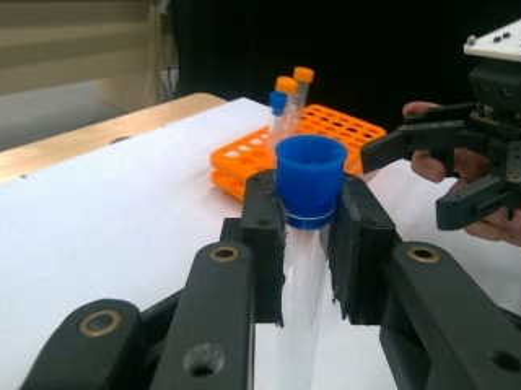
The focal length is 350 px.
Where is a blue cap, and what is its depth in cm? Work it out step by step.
Location: (311, 155)
Opposite edges: (310, 135), (310, 229)
Apparent size = 229 - 135 = 94 px
True size ≈ 2.7 cm
Depth = focal length × true size / apparent size = 350 × 2.7 / 94 = 10.1 cm
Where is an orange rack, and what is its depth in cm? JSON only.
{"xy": [245, 158], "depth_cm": 38.4}
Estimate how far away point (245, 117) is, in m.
0.590
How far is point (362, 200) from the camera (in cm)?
8.9
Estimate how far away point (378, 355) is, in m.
0.263
